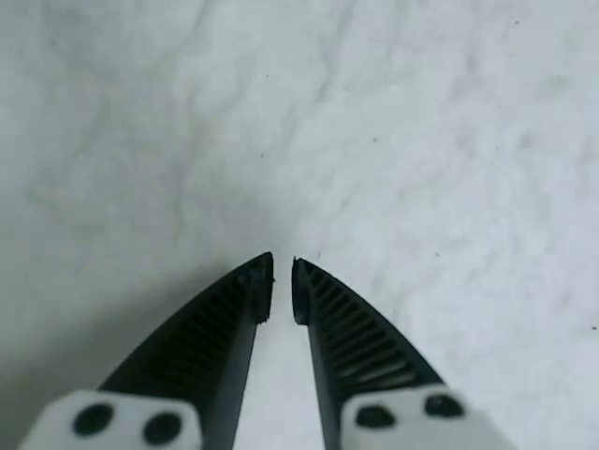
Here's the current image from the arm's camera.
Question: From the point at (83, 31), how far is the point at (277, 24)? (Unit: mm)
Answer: Looks like 61 mm.

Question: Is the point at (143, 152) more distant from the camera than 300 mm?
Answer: No

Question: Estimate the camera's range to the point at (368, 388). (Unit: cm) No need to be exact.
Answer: Approximately 9 cm.

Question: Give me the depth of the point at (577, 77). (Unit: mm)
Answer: The depth is 161 mm.

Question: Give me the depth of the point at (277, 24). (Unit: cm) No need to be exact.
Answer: Around 14 cm.

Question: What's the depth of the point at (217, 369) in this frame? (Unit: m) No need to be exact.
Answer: The depth is 0.09 m.

